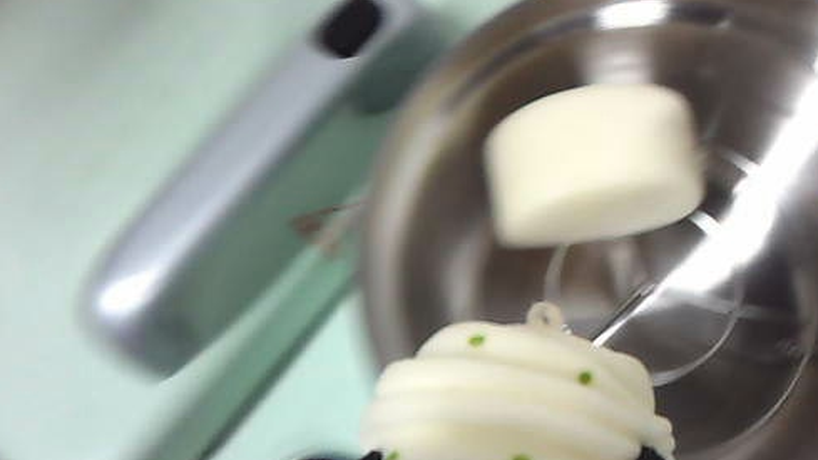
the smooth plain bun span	0.063 meters
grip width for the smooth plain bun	0.045 meters
